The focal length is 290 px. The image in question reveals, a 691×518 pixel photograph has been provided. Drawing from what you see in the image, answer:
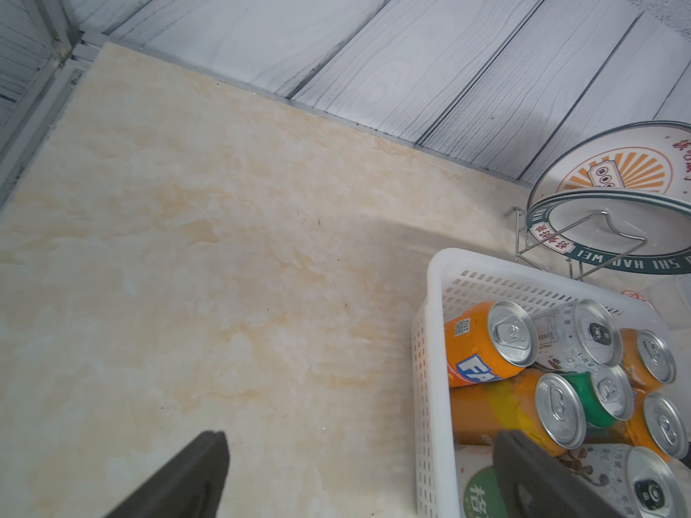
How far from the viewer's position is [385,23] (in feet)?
1.246

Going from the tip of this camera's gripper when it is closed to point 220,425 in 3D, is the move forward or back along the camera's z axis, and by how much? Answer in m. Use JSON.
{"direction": "forward", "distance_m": 0.151}

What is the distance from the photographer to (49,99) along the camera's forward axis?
12.81 inches

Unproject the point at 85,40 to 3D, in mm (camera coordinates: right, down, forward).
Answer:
(-320, -252, 372)

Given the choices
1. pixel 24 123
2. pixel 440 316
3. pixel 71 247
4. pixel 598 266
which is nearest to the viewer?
pixel 440 316

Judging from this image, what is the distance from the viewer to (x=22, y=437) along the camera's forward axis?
0.671 feet

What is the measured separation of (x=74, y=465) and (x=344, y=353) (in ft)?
0.735

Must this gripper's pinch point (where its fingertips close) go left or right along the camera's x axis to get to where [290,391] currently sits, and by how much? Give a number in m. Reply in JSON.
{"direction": "left", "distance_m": 0.054}

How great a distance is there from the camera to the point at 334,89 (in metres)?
0.444

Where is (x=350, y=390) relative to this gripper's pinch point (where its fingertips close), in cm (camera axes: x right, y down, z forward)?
(0.4, 7.2, 19.9)

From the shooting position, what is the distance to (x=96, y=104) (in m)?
0.331

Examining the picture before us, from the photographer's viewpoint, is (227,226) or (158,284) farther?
(227,226)

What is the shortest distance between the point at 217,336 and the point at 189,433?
0.076 meters

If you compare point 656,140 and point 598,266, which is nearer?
point 656,140

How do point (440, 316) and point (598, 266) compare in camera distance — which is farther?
point (598, 266)

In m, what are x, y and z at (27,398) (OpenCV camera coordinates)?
(-0.235, 0.096, 0.214)

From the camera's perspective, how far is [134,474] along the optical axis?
0.705 feet

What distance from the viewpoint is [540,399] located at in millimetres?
225

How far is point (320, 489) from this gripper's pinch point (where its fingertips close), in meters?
0.207

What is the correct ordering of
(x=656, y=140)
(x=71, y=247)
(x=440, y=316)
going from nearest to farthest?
(x=440, y=316) → (x=71, y=247) → (x=656, y=140)

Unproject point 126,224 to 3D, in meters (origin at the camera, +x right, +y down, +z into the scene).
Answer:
(-0.214, -0.031, 0.288)

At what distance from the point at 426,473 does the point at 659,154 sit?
43.4cm

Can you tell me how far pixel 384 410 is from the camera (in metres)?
0.295

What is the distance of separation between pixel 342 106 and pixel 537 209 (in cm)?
31.7

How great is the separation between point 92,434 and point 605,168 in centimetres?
59.9

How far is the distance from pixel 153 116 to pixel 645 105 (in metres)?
0.712

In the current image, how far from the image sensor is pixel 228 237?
0.316 m
